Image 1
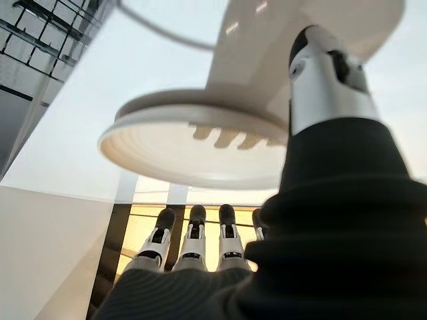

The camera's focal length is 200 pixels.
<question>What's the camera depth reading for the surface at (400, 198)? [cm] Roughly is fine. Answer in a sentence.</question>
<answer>The camera is separated from the surface at (400, 198) by 4 cm.</answer>
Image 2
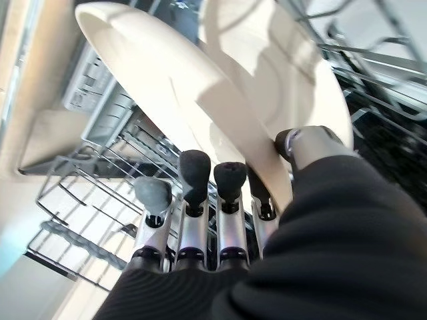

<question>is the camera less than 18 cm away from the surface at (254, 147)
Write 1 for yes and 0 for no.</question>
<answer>1</answer>
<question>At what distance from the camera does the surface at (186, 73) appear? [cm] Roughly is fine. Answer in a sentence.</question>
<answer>In camera coordinates, the surface at (186, 73) has a depth of 8 cm.</answer>
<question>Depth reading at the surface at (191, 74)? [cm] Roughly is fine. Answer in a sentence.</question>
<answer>The z-distance from the camera to the surface at (191, 74) is 8 cm.</answer>
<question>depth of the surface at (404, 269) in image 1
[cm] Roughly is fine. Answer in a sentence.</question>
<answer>Measured from the camera, the surface at (404, 269) in image 1 is 4 cm away.</answer>
